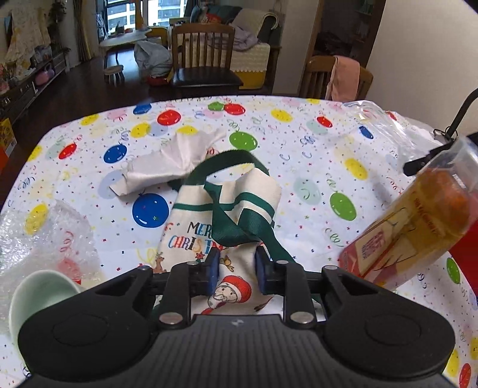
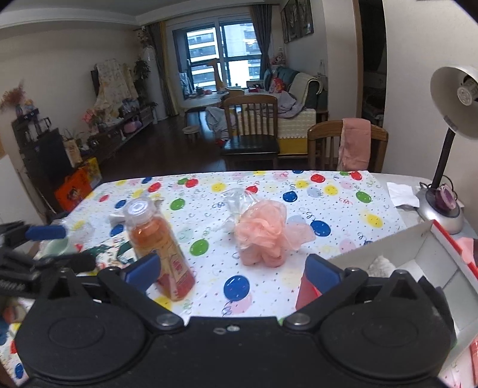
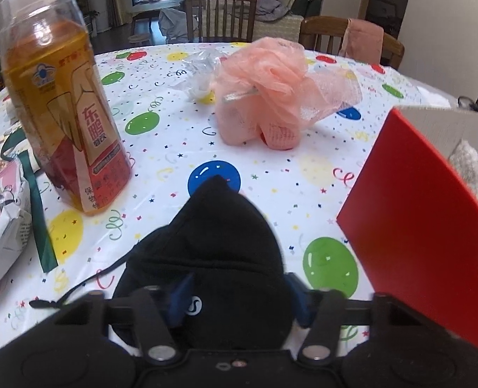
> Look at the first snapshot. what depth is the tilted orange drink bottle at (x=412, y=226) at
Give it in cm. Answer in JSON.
{"result_cm": 12.2}
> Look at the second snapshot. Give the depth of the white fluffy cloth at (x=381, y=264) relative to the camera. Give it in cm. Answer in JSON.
{"result_cm": 27.7}
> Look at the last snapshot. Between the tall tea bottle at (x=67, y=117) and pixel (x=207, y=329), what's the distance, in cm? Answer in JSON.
{"result_cm": 15.2}
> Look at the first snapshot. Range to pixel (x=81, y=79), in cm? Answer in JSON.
{"result_cm": 229.0}
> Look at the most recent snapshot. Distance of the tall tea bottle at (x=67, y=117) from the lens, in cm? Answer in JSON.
{"result_cm": 13.3}
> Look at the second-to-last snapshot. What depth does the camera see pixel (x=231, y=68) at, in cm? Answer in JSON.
{"result_cm": 413.0}
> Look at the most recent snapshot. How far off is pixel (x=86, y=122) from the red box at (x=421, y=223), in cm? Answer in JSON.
{"result_cm": 20.9}
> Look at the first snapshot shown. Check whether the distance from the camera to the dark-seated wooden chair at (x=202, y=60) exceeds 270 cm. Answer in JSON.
{"result": false}
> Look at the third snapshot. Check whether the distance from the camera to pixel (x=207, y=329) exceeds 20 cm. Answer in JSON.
{"result": false}
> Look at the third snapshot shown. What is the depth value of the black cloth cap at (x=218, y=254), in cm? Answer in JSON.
{"result_cm": 15.2}
